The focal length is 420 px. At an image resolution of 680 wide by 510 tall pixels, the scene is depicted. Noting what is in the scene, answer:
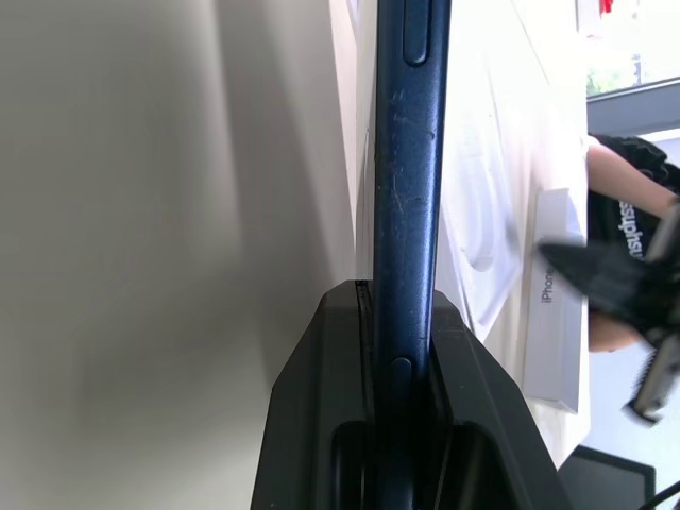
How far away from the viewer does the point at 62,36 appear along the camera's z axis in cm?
8.2

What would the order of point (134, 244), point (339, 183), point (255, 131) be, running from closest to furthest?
point (134, 244)
point (255, 131)
point (339, 183)

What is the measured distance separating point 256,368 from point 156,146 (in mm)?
63

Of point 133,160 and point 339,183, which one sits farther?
point 339,183

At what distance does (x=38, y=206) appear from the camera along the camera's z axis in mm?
78

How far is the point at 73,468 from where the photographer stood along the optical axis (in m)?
0.08

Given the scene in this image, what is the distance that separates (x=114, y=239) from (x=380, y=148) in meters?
0.06

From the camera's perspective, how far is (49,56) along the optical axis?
0.263 ft

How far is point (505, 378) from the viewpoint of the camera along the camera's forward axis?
67 mm

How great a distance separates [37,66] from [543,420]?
405 mm

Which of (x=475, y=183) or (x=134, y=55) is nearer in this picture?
(x=134, y=55)

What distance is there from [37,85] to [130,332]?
0.171 ft

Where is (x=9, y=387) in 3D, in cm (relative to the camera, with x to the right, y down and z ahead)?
(-6.0, 2.4, 7.5)

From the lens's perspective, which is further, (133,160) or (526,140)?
(526,140)

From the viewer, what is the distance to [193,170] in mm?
104

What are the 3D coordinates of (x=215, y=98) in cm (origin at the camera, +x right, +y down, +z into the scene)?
(-3.3, -4.2, 11.0)

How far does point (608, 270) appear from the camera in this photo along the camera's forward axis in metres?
0.20

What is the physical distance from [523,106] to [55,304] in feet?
1.09

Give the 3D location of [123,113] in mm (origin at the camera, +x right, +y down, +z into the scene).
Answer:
(-48, -32, 91)

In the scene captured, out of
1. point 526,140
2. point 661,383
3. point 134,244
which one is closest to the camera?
point 134,244

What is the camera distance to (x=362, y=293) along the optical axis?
0.09 meters

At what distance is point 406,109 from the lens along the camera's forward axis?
0.208 feet
